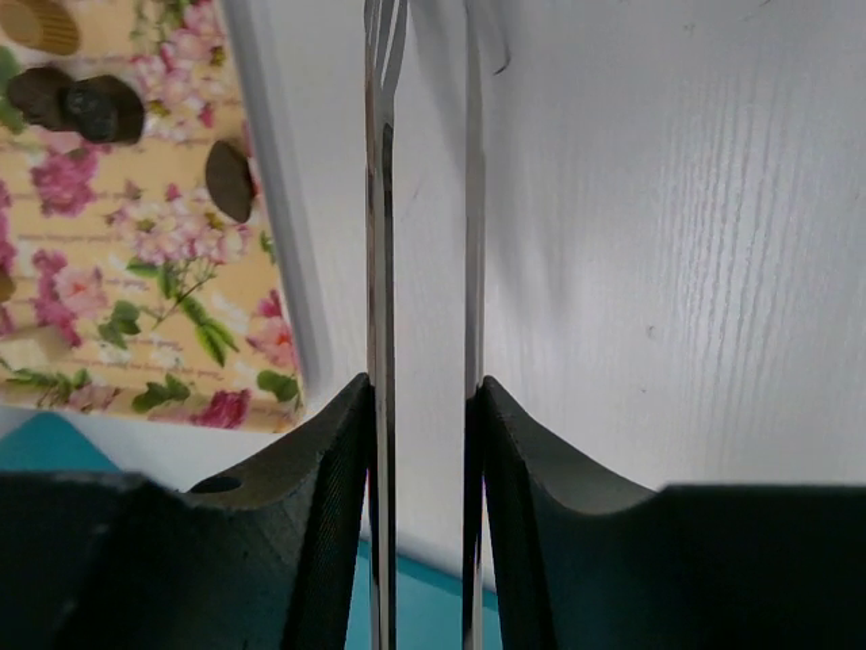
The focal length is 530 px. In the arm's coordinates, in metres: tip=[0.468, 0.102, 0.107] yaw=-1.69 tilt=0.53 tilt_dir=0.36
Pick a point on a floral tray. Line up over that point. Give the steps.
Floral tray: at (122, 256)
Spot straight below the gripper: (481, 291)
Offset right in the image ~ -0.179 m
Offset up in the image ~ 0.002 m
Image right, in the arm's axes = (cos(yaw), sin(yaw)) = (cos(-1.69), sin(-1.69)) = (-0.119, -0.993)
Image up, in the arm's axes = (-sin(yaw), cos(yaw)) = (0.993, -0.119)
Move = offset right * image right + offset up * image up = -0.179 * (-0.119, -0.993) + 0.002 * (0.993, -0.119) = (0.023, 0.178) m
Goal = tip + move = (0.468, 0.102) + (0.023, 0.178) = (0.491, 0.280) m
Distance to move = sqrt(0.023**2 + 0.178**2) = 0.179 m
Lined up before moving (within 0.02 m)? 0.179 >= 0.02, so no
